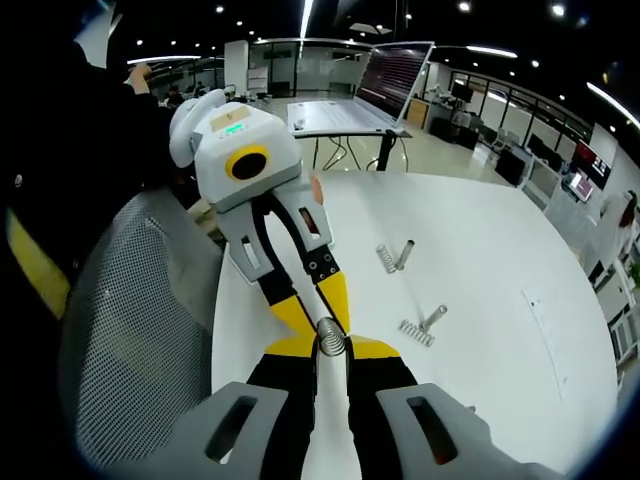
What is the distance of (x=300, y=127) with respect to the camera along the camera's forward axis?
1.330 feet

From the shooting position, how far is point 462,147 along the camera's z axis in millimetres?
3959

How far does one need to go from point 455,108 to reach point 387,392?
226.47 inches

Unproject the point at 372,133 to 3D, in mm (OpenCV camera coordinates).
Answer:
(97, -244, 417)

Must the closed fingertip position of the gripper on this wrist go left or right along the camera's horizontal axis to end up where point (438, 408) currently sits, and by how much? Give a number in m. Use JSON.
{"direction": "right", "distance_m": 0.029}

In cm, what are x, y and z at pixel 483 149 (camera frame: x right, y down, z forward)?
(413.3, -252.3, 411.7)

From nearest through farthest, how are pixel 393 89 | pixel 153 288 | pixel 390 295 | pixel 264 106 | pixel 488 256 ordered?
pixel 153 288, pixel 390 295, pixel 488 256, pixel 393 89, pixel 264 106

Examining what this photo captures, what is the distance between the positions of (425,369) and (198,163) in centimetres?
31.1

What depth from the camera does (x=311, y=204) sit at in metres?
0.160

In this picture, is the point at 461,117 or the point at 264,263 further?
the point at 461,117

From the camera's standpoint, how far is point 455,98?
346.8cm

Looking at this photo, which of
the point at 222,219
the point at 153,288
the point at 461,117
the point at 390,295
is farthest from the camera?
the point at 461,117

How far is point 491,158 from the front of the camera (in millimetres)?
3795

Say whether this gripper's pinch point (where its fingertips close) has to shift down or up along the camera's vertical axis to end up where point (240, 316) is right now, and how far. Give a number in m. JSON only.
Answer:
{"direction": "down", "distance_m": 0.035}

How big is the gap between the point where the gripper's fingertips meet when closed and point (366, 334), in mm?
144

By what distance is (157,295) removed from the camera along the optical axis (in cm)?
18.4

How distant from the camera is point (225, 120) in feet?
0.324

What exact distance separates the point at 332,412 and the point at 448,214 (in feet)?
1.558

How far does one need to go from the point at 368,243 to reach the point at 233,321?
25.1 centimetres

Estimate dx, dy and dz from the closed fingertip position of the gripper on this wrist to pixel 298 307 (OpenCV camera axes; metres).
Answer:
(-0.026, -0.015, 0.023)

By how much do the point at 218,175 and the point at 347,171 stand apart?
48.0cm

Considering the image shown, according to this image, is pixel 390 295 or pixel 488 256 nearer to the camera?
pixel 390 295

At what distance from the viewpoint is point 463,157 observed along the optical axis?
11.094 ft

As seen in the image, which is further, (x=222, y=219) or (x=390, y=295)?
(x=390, y=295)

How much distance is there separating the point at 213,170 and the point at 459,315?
35.3 cm

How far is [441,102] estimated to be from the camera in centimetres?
386.3

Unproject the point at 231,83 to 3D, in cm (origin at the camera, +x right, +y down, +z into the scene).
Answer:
(-292.9, -483.0, 449.6)
